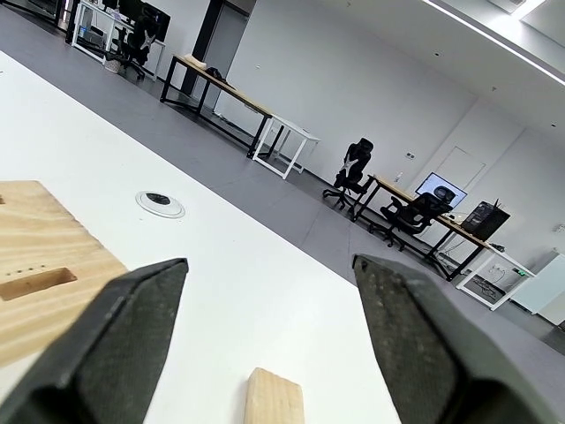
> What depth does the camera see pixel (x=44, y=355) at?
About 0.051 m.
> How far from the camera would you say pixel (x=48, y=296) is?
About 0.151 m.
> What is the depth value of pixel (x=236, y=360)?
About 0.217 m.
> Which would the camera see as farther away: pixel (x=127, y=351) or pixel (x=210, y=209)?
Pixel (x=210, y=209).
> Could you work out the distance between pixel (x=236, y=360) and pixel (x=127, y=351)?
About 0.172 m.
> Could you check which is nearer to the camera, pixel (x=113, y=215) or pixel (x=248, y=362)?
Pixel (x=248, y=362).
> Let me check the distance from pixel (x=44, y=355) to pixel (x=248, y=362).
About 0.192 m.
